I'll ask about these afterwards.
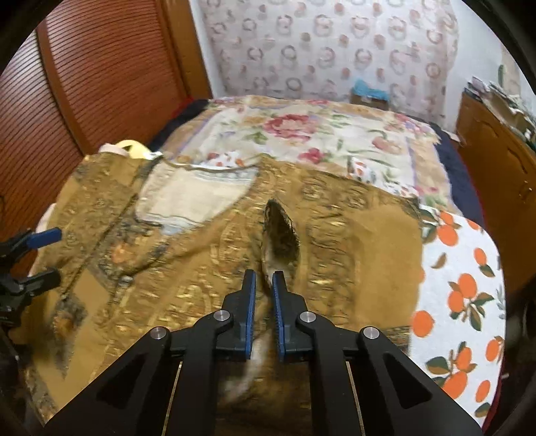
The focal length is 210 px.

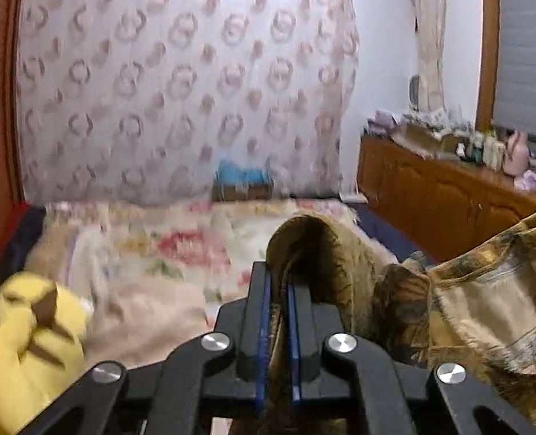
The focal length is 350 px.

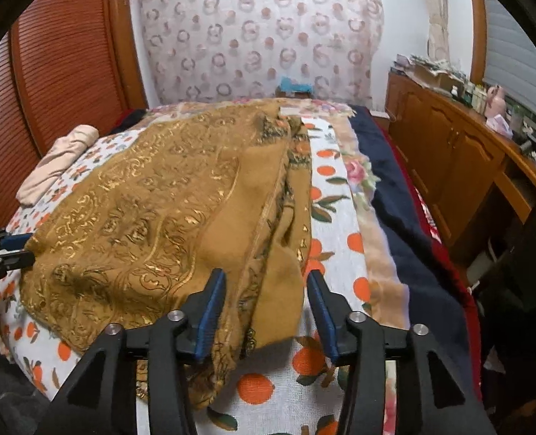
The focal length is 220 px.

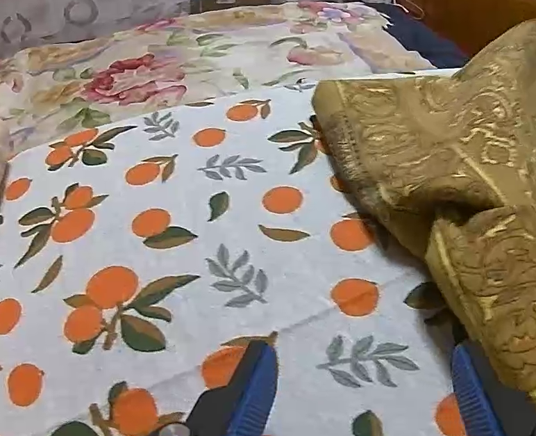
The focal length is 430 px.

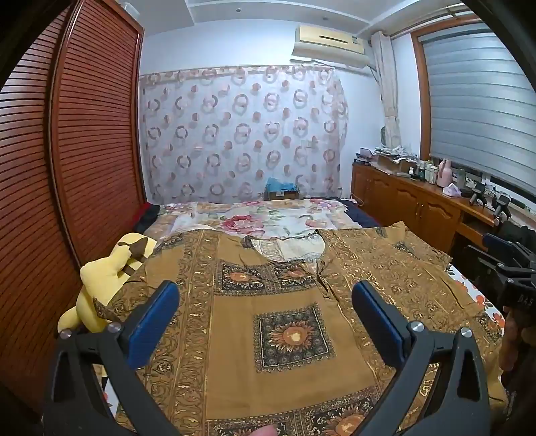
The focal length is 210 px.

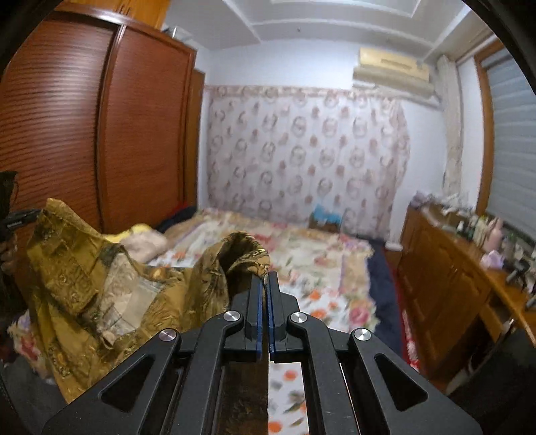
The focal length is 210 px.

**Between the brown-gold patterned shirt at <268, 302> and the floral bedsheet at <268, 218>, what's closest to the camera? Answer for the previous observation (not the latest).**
The brown-gold patterned shirt

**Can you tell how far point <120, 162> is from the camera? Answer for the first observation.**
Around 10.7 in

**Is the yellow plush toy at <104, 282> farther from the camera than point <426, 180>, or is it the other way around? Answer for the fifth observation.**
Point <426, 180>

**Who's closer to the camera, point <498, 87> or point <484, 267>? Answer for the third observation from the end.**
Point <484, 267>

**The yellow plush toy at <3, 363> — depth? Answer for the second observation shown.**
Around 14.7 in

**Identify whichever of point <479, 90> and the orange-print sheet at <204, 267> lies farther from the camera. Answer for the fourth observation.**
Point <479, 90>

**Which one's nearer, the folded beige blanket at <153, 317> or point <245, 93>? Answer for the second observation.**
The folded beige blanket at <153, 317>

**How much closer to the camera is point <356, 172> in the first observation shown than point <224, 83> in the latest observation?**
63.0 in

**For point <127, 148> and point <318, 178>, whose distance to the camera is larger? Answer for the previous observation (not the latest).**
Point <318, 178>

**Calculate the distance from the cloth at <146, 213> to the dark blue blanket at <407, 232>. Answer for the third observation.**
Around 22.1 in

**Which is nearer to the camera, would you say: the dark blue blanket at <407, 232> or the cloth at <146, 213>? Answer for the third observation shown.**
The cloth

